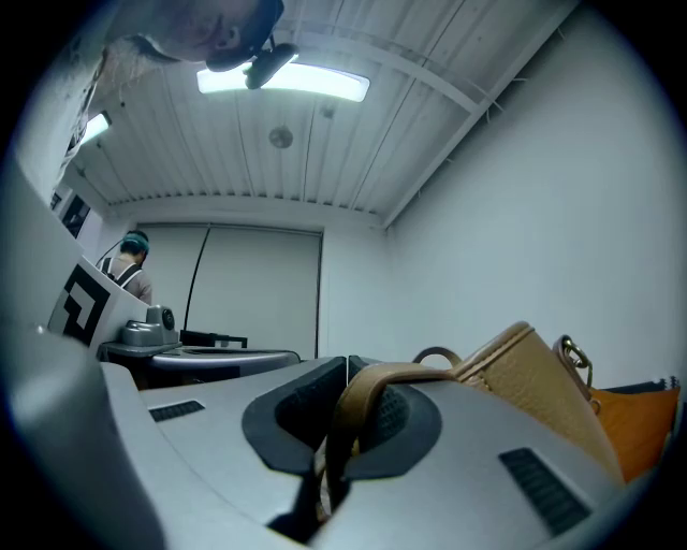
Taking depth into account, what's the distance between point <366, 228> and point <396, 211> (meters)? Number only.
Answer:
0.52
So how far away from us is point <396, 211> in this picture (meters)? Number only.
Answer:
2.08
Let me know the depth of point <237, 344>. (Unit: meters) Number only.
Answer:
1.46
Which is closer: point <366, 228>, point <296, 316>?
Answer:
point <296, 316>
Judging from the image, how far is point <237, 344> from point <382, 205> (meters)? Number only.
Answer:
2.55
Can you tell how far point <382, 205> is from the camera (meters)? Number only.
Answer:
2.25
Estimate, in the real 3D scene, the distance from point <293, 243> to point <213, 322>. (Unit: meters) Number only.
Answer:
1.50
